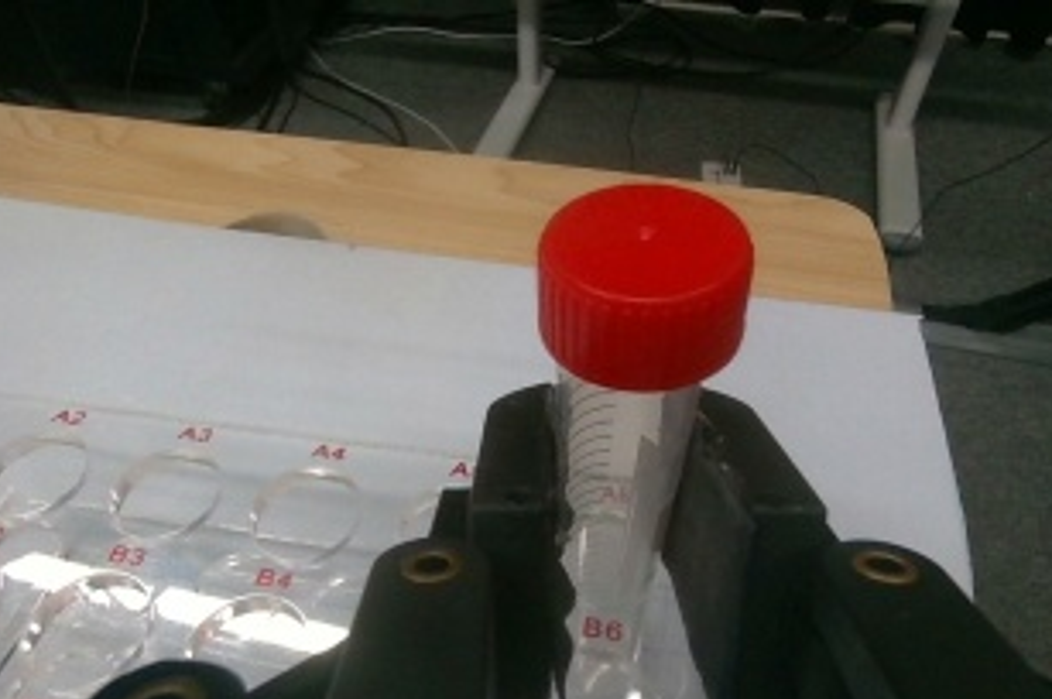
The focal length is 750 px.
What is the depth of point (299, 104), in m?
1.582
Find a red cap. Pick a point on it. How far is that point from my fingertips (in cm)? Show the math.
Where the fingertips would meet: pixel (599, 453), depth ≈ 11.2 cm
Red cap: pixel (645, 265), depth ≈ 6.4 cm
Forward = object depth − fingertip depth = 6.4 − 11.2 = -4.8 cm
Right of the fingertips ≈ 0.0 cm
Down from the fingertips ≈ -1.9 cm
Straight-line distance = √(forward² + right² + down²) = √((-4.8)² + 0.0² + (-1.9)²) = 5.2 cm
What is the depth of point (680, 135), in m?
1.492
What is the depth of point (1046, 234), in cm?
127.6
